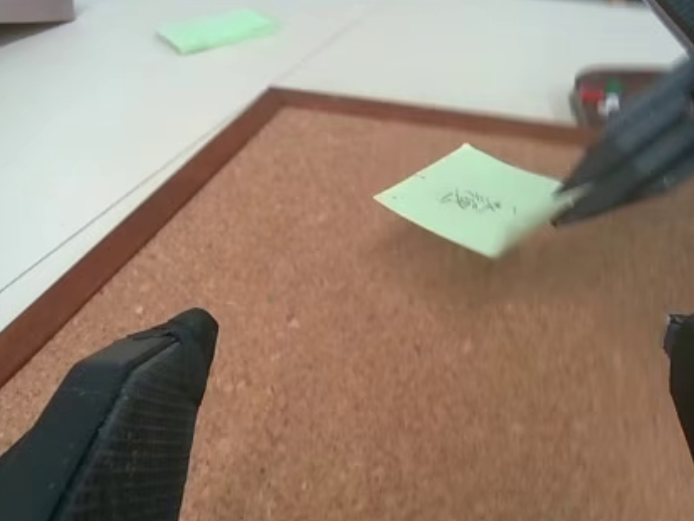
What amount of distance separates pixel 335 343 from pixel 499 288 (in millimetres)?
65

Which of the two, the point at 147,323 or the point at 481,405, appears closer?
the point at 481,405

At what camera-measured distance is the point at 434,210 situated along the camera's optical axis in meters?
0.248

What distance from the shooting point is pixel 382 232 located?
27.4 centimetres

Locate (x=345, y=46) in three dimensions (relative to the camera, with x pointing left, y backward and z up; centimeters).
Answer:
(0.1, -48.5, 15.5)

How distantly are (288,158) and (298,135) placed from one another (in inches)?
0.97

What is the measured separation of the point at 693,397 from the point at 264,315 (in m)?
0.172

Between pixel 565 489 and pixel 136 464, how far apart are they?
0.138m

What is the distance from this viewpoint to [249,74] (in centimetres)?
44.8

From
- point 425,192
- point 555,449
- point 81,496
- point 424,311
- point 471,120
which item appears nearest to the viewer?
point 81,496

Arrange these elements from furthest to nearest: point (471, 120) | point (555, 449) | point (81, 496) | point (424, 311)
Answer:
point (471, 120)
point (424, 311)
point (555, 449)
point (81, 496)

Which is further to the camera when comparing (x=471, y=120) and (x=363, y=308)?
(x=471, y=120)

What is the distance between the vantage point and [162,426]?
0.081m

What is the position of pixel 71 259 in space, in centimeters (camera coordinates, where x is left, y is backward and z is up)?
(11.7, -28.9, 0.0)

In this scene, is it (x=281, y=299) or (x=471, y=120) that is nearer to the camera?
(x=281, y=299)

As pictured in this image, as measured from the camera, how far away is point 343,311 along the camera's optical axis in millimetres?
237

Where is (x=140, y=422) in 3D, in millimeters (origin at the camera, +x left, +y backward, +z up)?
(23, -74, -18)

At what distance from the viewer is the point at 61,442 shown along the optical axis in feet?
0.214

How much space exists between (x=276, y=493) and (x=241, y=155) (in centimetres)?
19.3

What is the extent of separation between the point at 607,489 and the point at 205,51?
41.8cm

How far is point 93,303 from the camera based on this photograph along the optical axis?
24.8 cm

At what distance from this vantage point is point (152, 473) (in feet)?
0.254

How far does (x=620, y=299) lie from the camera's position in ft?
0.768
